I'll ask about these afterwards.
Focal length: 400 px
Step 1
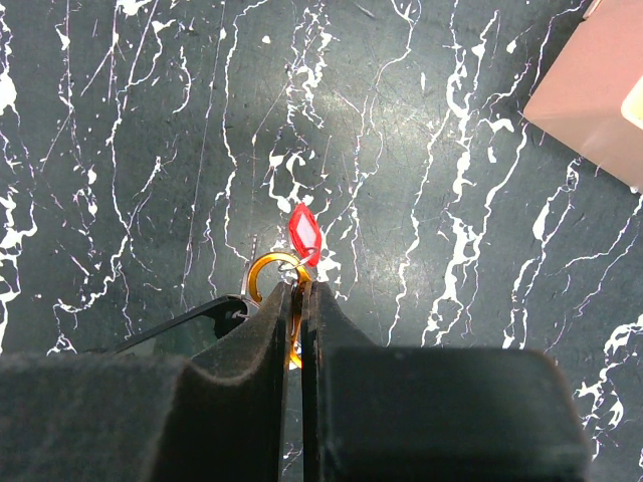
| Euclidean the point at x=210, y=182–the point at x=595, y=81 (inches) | 9 |
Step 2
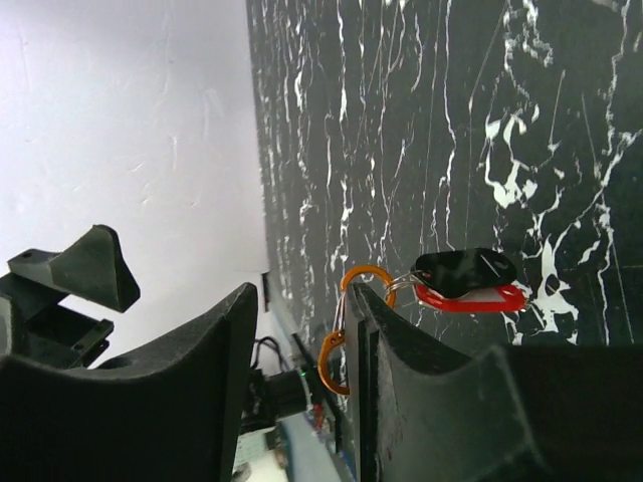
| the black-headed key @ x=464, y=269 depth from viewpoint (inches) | 7 |
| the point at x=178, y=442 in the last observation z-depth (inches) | 3 |
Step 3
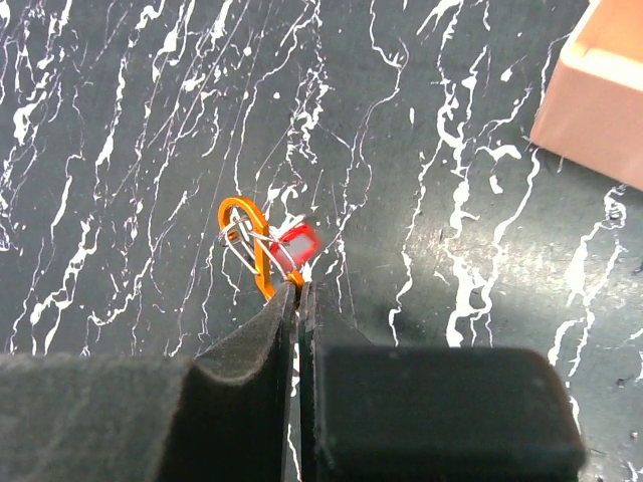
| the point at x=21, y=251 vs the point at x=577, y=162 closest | point at x=577, y=162 |
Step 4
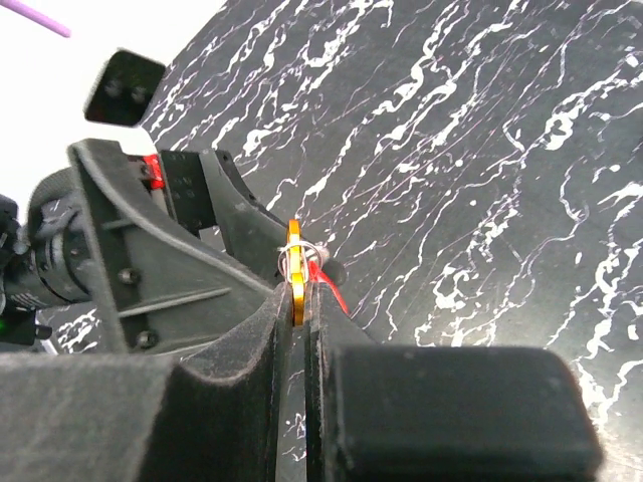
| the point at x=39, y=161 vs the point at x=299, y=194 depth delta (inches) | 6 |
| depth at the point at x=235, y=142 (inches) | 21 |
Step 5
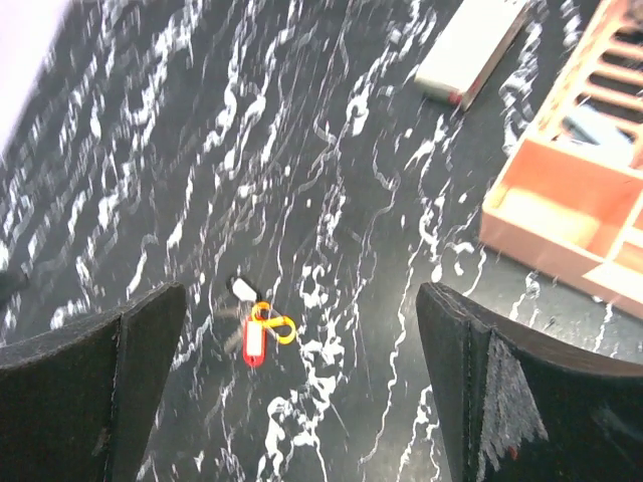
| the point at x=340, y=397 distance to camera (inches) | 14 |
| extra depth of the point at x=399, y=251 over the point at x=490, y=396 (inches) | 11 |
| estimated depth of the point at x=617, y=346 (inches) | 12 |
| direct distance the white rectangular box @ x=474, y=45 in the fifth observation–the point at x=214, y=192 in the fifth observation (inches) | 12 |
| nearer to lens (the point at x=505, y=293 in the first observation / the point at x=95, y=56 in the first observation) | point at x=95, y=56 in the first observation |
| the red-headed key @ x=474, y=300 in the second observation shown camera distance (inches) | 6 |
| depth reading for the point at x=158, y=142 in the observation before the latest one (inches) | 23 |
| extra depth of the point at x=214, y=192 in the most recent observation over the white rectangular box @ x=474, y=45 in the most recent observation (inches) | 4 |
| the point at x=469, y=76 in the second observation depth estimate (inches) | 7 |
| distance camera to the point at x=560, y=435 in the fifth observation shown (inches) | 3 |
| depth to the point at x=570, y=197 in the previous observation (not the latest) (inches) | 14 |
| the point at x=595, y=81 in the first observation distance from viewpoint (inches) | 8 |
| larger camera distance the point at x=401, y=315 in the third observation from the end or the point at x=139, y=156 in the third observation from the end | point at x=139, y=156 in the third observation from the end |
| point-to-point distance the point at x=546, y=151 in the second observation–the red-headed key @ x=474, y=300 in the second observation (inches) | 3 |
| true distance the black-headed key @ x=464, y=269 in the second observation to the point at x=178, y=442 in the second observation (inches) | 5 |
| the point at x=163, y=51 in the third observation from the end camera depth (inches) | 13 |
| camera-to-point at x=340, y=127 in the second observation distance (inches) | 14 |
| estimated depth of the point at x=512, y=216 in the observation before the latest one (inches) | 15 |
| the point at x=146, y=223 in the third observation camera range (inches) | 13 |
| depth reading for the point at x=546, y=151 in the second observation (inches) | 6 |
